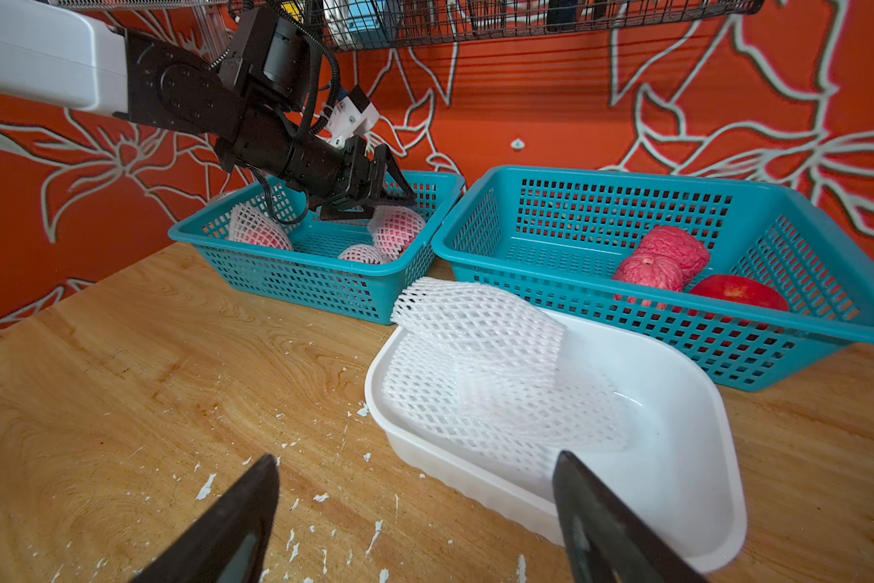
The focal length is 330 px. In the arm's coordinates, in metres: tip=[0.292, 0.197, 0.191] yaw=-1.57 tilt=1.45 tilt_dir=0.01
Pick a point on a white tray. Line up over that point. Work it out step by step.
White tray: at (675, 478)
Where the gripper would land: below the image
Error right in the image ≈ 0.176 m
Error up in the image ≈ 0.076 m
Image right, in the arm's axes = (cos(yaw), sin(yaw)) = (cos(-1.57), sin(-1.57)) = (0.001, -1.000)
Image up, in the arm's axes = (-sin(yaw), cos(yaw)) = (1.000, 0.001)
Move = error right · image right + error up · image up = 0.176 · (0.001, -1.000) + 0.076 · (1.000, 0.001) = (0.076, -0.176) m
New position = tip + move = (0.292, 0.197) + (0.076, -0.176) = (0.368, 0.021) m
Length of the move = √(0.076² + (-0.176)²) = 0.192 m
Lined up before the move (within 0.02 m)? 0.192 ≥ 0.02, so no
